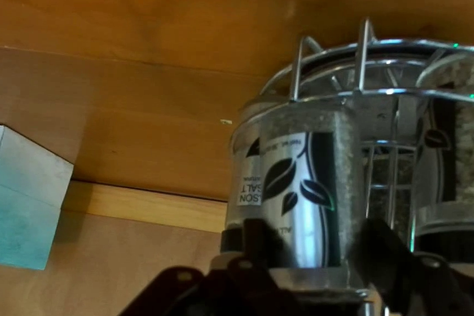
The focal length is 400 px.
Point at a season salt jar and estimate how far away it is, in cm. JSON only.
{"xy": [309, 134], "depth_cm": 15.7}
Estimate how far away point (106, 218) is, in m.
0.534
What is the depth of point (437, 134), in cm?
17.1
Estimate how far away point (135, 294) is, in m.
0.508
